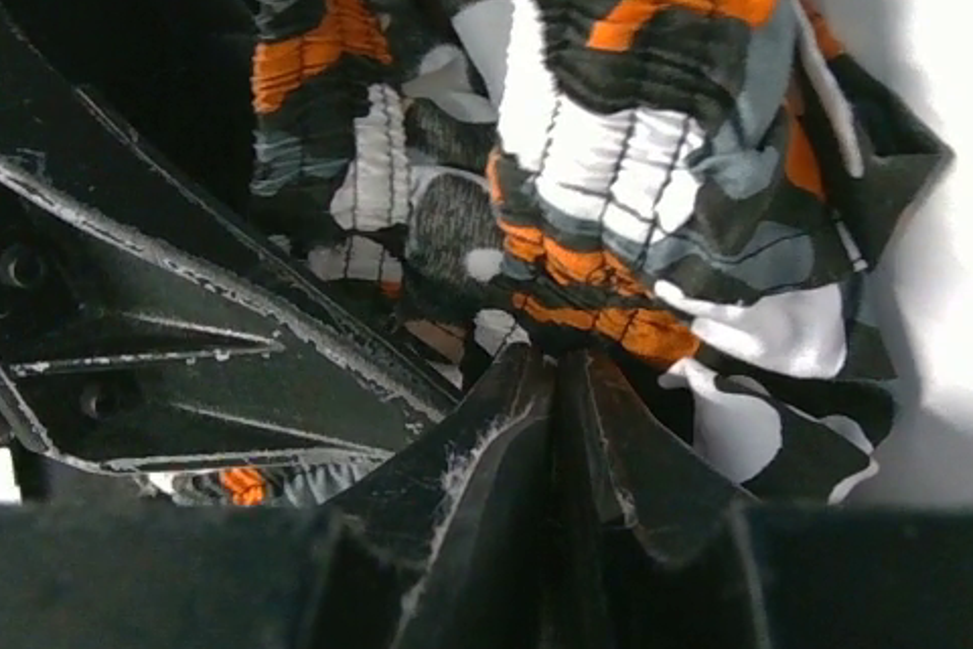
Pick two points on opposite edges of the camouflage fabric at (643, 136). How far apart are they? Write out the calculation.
Real size ≈ 9.7 cm
Edges: (258, 136), (931, 136)
Size in the image = 931 - 258 = 673 px
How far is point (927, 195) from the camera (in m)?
0.12
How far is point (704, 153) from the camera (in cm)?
10.9
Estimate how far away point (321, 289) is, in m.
0.14
